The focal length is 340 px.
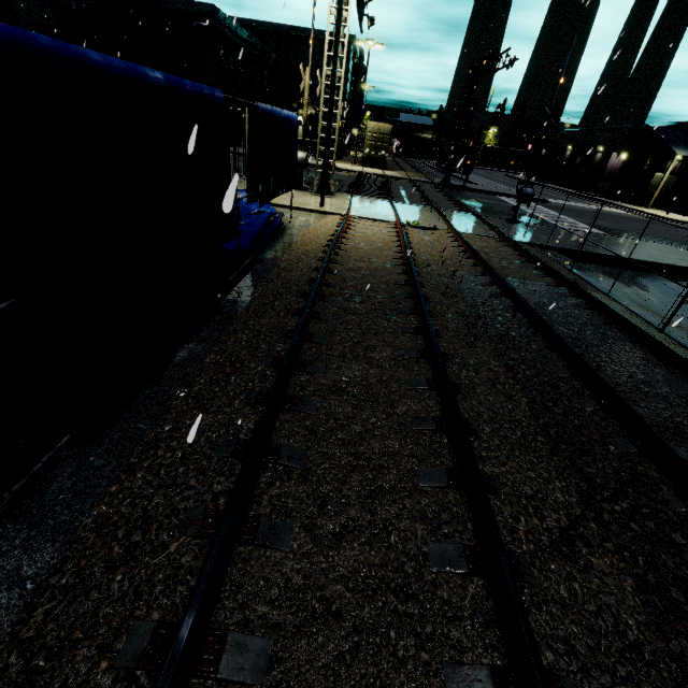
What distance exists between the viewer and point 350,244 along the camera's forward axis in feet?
33.3

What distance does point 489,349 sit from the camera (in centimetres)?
596

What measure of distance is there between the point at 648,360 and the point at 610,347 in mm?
595

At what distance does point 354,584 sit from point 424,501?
0.97 m

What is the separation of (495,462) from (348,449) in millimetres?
1551

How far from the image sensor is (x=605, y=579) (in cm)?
283

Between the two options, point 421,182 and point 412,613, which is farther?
point 421,182

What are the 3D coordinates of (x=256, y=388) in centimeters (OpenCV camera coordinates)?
(-105, 53, 412)

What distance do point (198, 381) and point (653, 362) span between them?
7519 millimetres

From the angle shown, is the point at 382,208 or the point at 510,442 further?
the point at 382,208

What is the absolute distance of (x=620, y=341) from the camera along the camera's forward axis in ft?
22.1

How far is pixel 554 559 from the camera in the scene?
9.36ft

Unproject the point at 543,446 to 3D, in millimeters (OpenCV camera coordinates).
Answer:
(2375, 1223, 4098)

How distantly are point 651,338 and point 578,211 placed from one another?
29190mm

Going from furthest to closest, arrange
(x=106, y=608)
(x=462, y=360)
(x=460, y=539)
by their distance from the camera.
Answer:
1. (x=462, y=360)
2. (x=460, y=539)
3. (x=106, y=608)

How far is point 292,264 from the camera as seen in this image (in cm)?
816

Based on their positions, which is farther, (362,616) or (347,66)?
(347,66)

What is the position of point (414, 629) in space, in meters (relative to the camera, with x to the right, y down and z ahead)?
(0.47, 1.91, 2.31)

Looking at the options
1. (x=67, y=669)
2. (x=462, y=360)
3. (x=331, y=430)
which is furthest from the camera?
(x=462, y=360)

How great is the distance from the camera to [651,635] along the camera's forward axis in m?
2.55

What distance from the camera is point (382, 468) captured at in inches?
134

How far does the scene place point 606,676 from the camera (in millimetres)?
2238

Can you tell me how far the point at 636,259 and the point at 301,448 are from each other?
55.0 ft
